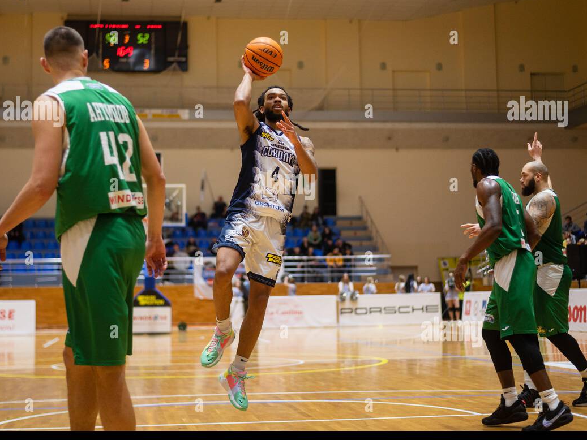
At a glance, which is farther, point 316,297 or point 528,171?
point 316,297

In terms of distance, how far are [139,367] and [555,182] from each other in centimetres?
2462

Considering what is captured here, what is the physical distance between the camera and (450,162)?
31148 millimetres

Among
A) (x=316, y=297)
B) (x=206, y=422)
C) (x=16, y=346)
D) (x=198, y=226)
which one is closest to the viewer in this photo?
(x=206, y=422)

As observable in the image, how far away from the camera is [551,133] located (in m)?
31.1

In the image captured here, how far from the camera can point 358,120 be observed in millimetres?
29694

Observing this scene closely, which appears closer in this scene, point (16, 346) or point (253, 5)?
point (16, 346)

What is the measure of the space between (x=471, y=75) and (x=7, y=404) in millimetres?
28128

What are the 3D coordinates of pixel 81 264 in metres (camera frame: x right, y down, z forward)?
(-0.91, 0.19, 3.22)

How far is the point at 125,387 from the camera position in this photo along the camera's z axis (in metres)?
3.29

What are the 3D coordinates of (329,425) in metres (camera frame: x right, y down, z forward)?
(0.25, 1.42, 5.19)

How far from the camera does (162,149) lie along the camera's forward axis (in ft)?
98.0

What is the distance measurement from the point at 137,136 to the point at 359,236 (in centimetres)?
2675

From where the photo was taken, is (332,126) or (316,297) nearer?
(316,297)

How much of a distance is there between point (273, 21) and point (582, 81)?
13.2 meters

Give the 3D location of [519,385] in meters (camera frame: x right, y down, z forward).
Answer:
(2.23, 1.63, 7.44)

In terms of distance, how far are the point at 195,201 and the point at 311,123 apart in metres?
5.59

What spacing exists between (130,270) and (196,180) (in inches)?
1071

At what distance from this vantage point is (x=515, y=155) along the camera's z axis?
101 feet

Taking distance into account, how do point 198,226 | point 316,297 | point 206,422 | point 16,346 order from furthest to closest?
point 198,226 > point 316,297 > point 16,346 > point 206,422

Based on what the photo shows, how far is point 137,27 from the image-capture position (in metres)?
29.3

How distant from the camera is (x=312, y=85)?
31186 millimetres

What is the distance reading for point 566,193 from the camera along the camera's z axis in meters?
31.6
